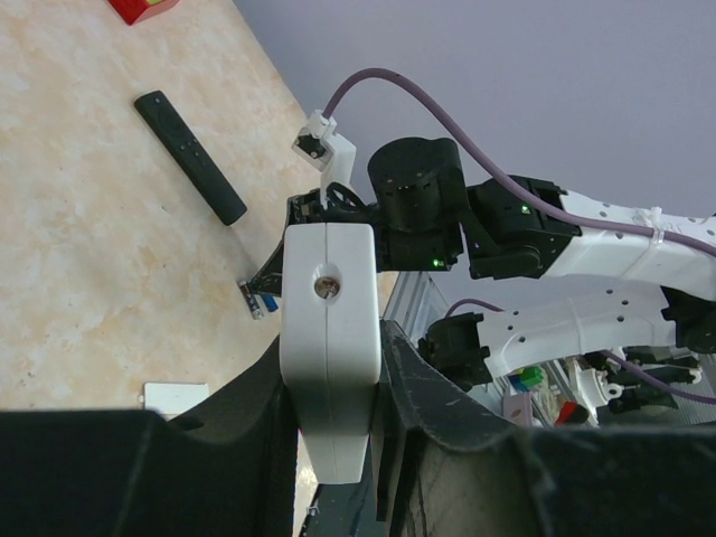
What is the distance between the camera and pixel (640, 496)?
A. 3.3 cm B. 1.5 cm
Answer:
A
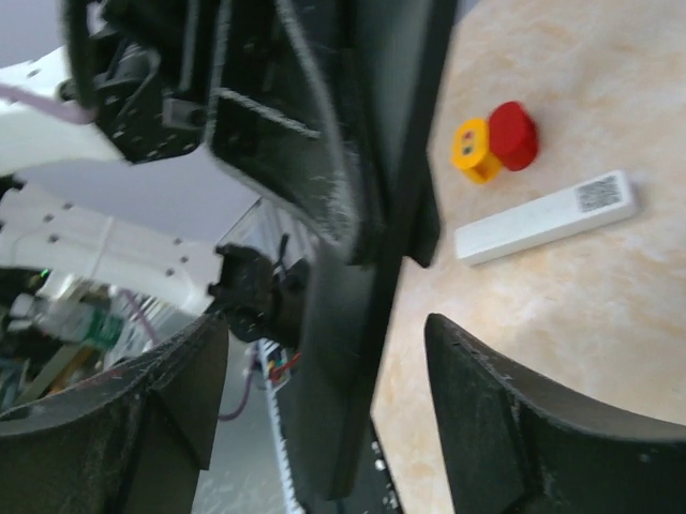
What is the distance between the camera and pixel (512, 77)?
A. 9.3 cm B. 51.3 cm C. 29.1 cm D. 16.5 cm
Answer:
B
